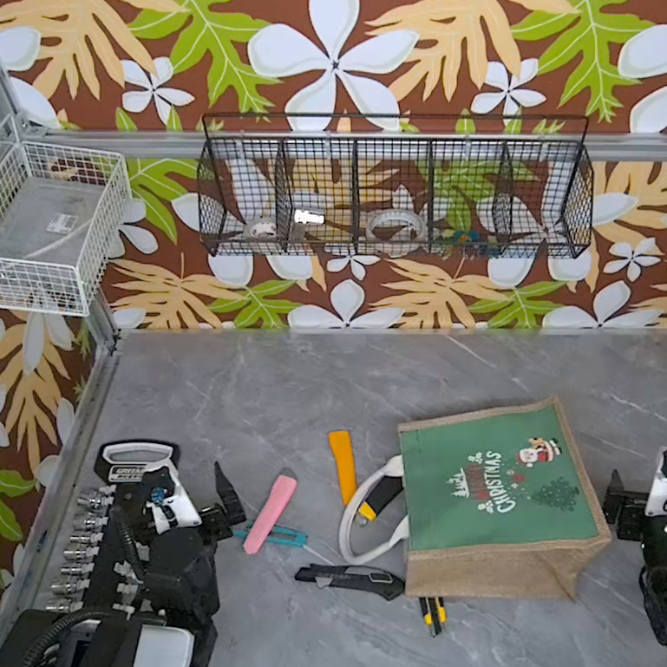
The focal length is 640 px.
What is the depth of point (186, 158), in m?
0.953
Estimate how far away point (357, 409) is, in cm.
111.5
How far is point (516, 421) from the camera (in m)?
0.937
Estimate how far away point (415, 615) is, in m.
0.891
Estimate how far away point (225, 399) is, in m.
1.124
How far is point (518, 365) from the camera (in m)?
1.202
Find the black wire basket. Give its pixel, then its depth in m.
(315, 186), 1.012 m
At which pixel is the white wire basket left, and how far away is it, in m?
(29, 227), 0.865 m
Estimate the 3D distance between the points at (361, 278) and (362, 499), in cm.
42.5
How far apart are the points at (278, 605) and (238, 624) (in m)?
0.060
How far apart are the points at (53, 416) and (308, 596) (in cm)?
54.8
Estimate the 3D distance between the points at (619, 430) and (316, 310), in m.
0.595
